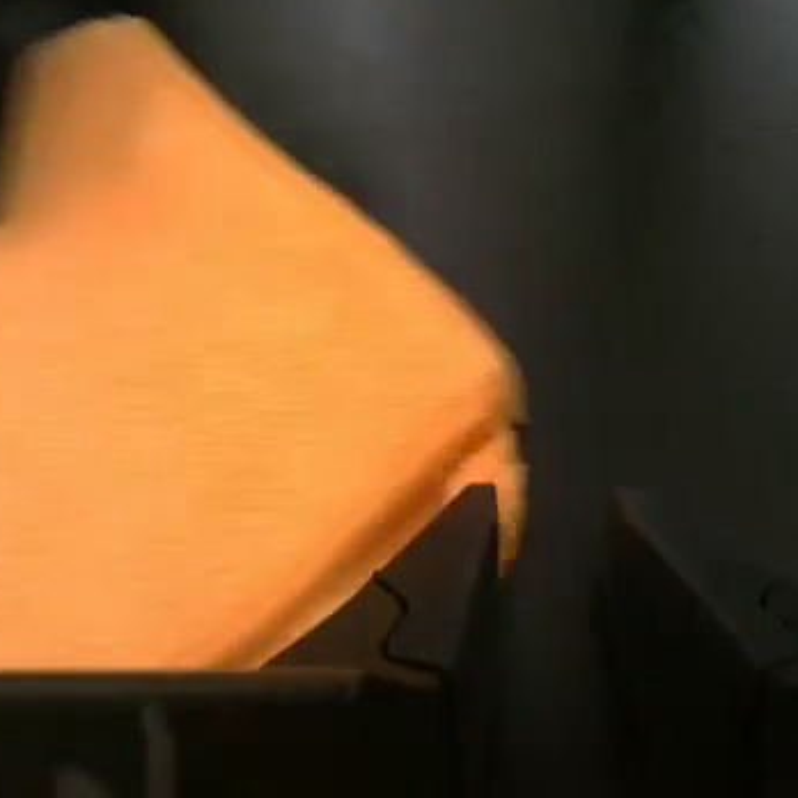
- What is the lateral distance, with direction, from the gripper tips to the cloth at pixel 120,418? Give it in centimeters.
- Left by 7.6 cm
- remaining TCP advance to the cloth at pixel 120,418? Give it in centimeters.
- Around 2.6 cm
- In the gripper frame, how far must I translate up or down so I'm aligned with the cloth at pixel 120,418? Give it in centimeters.
- Up by 0.6 cm
